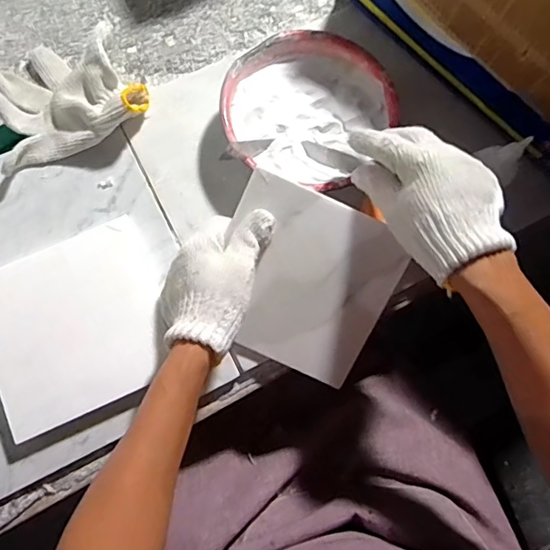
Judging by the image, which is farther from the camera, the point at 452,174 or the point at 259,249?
the point at 259,249

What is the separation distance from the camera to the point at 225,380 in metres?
0.465

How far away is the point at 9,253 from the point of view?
1.519ft

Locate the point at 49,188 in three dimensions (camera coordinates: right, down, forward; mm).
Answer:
(-227, -87, 484)

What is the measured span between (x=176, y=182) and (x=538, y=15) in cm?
34.2

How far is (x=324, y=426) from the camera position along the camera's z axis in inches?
21.39

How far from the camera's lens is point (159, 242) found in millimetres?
483

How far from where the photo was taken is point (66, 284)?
455mm

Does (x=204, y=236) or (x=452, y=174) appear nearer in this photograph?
(x=452, y=174)

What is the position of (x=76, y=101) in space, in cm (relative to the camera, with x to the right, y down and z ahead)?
(-19.5, -17.1, 47.1)

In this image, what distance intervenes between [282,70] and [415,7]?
0.141m

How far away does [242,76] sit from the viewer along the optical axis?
0.482 m

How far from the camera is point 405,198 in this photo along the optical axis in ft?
1.240

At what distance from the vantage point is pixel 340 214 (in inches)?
16.90

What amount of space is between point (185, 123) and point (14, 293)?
0.236 metres

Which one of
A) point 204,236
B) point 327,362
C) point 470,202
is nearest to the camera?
point 470,202

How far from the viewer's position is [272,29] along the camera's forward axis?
1.833 ft

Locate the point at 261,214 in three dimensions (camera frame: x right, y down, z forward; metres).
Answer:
(-0.012, -0.052, 0.419)

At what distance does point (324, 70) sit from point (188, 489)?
0.447 metres

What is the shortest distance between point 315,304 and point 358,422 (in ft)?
0.551

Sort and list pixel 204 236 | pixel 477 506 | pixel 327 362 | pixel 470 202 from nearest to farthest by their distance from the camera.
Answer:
pixel 470 202 → pixel 204 236 → pixel 327 362 → pixel 477 506

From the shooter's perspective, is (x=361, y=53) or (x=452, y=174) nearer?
(x=452, y=174)
